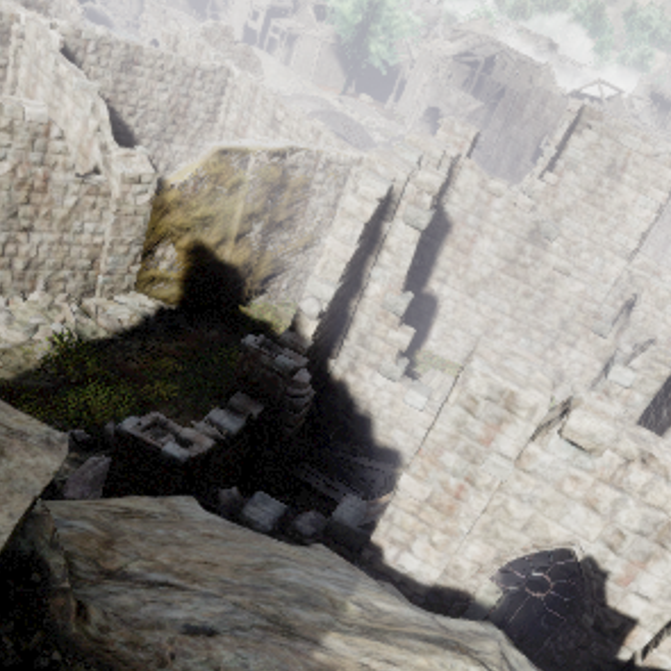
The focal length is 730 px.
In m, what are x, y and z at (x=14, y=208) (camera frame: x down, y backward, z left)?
(-3.55, -22.61, 9.49)

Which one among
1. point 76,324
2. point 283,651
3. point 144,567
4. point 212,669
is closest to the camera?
point 212,669

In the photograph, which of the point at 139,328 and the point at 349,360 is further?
the point at 139,328

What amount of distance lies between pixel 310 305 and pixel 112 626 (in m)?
13.8

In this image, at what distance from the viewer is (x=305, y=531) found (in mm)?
12404

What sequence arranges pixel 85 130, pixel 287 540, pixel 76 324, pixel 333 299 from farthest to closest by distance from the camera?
pixel 85 130, pixel 76 324, pixel 333 299, pixel 287 540

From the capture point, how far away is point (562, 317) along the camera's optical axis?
29.1 m

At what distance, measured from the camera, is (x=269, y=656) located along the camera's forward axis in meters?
5.19

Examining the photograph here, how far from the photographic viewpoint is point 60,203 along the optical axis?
23.4 meters

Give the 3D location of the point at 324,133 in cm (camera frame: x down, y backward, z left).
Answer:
(-788, -3155, 46)

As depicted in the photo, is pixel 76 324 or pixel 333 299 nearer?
pixel 333 299

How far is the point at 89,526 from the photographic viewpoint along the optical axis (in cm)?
741

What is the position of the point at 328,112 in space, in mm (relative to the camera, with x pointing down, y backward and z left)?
(-18789, -68454, 594)

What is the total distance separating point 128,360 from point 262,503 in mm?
11988

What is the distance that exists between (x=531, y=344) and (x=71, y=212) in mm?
17695

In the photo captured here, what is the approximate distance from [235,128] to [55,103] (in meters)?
9.96

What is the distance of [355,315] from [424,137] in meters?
6.37

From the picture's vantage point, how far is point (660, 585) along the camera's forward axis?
1055cm

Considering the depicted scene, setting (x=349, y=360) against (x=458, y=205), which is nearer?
(x=349, y=360)

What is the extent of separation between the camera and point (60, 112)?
27.6 meters

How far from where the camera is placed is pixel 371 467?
21232mm

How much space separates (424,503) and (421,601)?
188 centimetres

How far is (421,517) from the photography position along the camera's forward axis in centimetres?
1113
